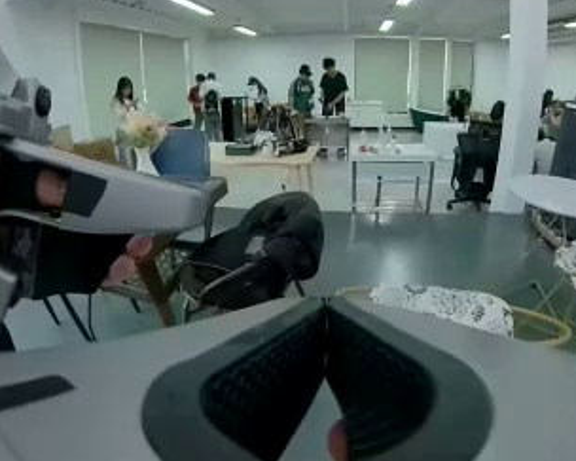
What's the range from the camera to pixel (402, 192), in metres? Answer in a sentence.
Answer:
From where the picture was taken, pixel (402, 192) is about 2.71 meters away.
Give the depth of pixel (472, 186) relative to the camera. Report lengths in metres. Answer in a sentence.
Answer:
Pixel (472, 186) lies at roughly 2.53 meters from the camera.
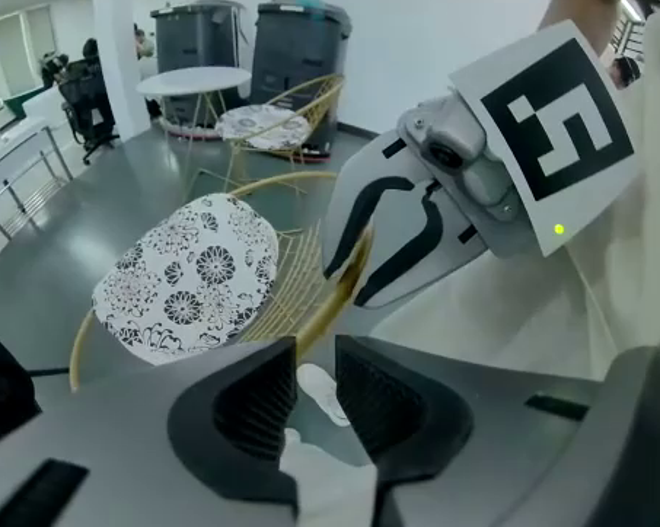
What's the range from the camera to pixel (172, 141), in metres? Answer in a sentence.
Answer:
From where the picture was taken, pixel (172, 141) is about 1.37 meters away.
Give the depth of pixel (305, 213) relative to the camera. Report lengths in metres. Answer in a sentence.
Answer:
Pixel (305, 213) lies at roughly 1.21 meters from the camera.
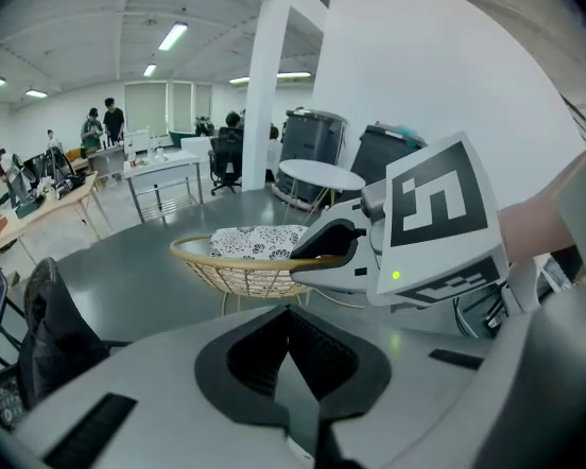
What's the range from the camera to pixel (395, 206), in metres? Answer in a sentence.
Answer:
From where the picture was taken, pixel (395, 206) is about 0.09 meters away.
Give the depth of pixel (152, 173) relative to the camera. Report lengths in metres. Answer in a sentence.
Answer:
Pixel (152, 173) lies at roughly 1.02 meters from the camera.
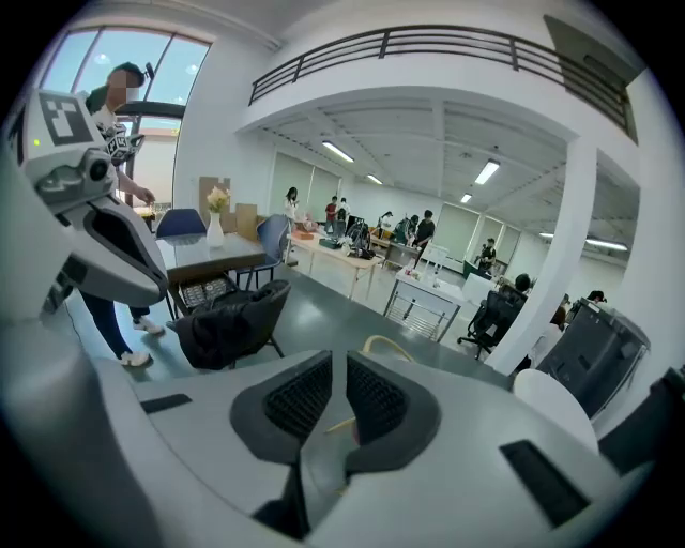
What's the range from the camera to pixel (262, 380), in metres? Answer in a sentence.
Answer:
From where the picture was taken, pixel (262, 380) is about 0.07 meters away.
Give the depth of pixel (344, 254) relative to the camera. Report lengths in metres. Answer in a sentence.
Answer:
Pixel (344, 254) lies at roughly 2.13 meters from the camera.
